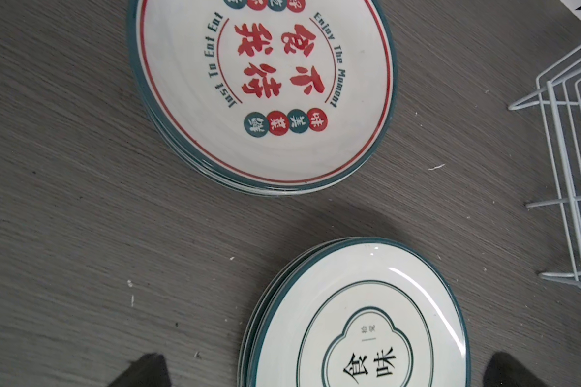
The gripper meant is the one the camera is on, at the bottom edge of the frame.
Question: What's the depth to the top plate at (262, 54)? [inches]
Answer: 9.8 in

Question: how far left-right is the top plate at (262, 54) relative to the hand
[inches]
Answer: Left 1.7 in

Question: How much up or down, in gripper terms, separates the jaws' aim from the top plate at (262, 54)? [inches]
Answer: Up 2.4 in

